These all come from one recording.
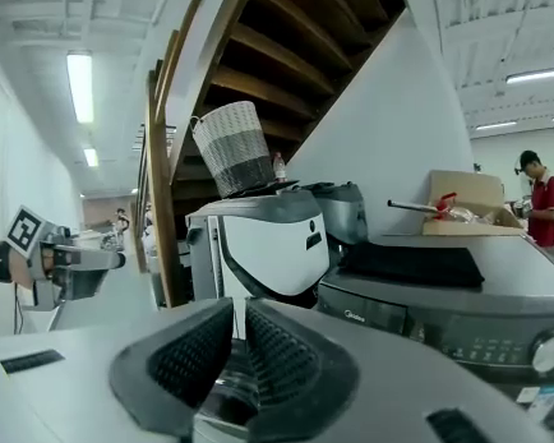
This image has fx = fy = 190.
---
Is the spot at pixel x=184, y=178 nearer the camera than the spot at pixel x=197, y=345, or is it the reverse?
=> spot at pixel x=197, y=345
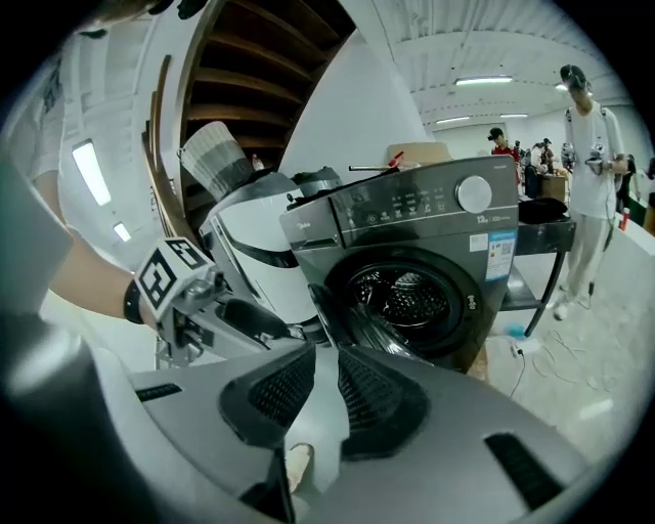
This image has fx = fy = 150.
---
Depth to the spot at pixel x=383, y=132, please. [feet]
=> 4.0
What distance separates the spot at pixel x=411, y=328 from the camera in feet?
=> 1.7
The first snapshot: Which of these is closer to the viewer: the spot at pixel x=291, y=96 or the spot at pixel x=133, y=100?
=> spot at pixel x=291, y=96
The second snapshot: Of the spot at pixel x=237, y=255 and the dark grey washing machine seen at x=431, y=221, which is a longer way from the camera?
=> spot at pixel x=237, y=255
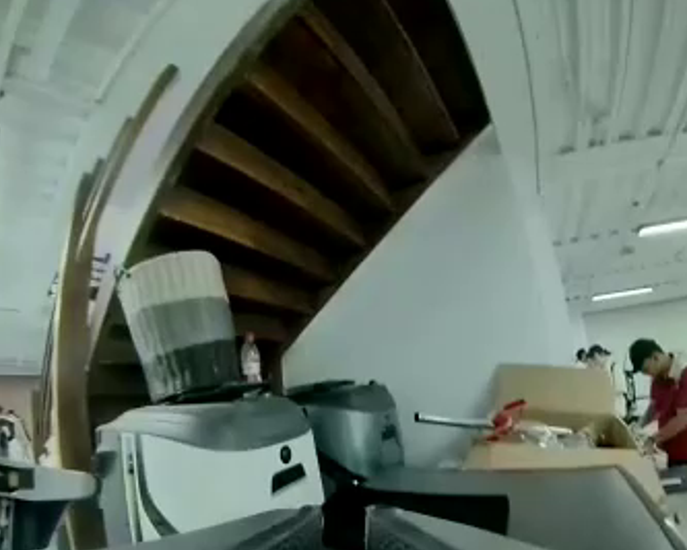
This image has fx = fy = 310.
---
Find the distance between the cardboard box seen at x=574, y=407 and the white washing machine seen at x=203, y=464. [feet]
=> 5.0
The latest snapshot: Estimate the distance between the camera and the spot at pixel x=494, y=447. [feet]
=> 2.7
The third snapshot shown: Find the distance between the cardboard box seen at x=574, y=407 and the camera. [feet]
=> 3.8
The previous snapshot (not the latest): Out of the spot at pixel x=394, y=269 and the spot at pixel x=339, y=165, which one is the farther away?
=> spot at pixel x=339, y=165
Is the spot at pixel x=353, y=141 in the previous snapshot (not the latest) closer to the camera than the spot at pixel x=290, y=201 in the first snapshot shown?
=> No.
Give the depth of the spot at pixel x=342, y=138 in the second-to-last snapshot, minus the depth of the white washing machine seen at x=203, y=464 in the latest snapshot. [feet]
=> 2.5
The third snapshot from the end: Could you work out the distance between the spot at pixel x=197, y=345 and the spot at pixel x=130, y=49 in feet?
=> 7.2
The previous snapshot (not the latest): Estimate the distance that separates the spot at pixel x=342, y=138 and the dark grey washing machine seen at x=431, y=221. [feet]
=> 5.5
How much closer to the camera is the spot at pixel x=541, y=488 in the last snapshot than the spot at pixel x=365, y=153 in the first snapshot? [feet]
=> 3.9
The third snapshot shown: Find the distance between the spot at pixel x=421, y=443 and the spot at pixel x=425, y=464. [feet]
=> 0.4
